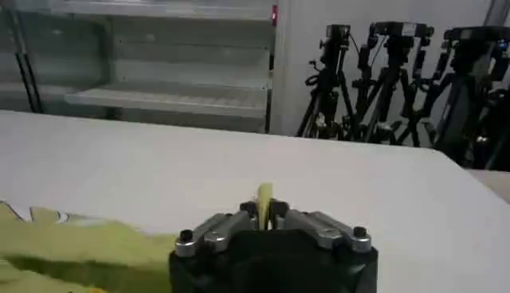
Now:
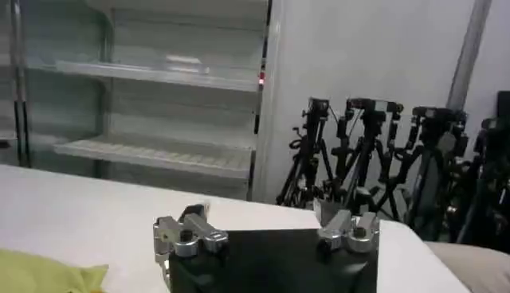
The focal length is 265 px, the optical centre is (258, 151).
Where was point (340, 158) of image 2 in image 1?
[361, 92]
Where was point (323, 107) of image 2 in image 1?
[343, 33]
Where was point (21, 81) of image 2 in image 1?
[16, 26]
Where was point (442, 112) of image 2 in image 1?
[481, 31]
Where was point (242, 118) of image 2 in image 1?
[255, 55]
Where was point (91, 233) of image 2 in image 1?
[112, 171]
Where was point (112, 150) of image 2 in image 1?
[123, 96]
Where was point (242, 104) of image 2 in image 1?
[253, 40]
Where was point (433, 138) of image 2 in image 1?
[466, 64]
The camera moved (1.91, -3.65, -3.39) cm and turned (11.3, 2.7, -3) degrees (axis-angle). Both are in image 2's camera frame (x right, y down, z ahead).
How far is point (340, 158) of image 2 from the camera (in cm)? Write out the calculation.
Same point in image 1: (361, 92)
Lens distortion: small
With the camera's turn undone = (361, 92) rotated by (-11.3, -2.7, 3) degrees = (346, 151)
Parallax in y = 151 - 158 = -7 px, too small to triangulate
Depth by eye: about 118.2 cm
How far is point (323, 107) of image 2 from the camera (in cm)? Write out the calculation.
Same point in image 1: (343, 33)
Lens distortion: small
With the camera's turn undone = (343, 33) rotated by (-11.3, -2.7, 3) degrees = (329, 96)
Parallax in y = 96 - 107 = -11 px
Pixels from centre = 96 - 151 = -55 px
Depth = (focal length * move down - pixels from centre * move ahead) / parallax = (265 * (-3.65) - (-55) * (-3.39)) / (-11) = (-967.25 - 186.45) / (-11) = -1153.7 / (-11) = 104.9 cm
